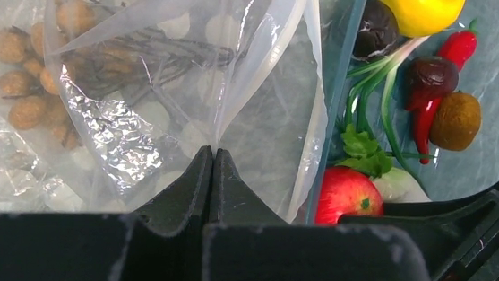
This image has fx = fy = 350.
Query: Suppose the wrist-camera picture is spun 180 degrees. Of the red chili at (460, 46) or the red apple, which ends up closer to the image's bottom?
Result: the red chili
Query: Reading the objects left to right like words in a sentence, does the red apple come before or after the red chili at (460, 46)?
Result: before
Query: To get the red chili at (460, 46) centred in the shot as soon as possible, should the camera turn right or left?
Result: right
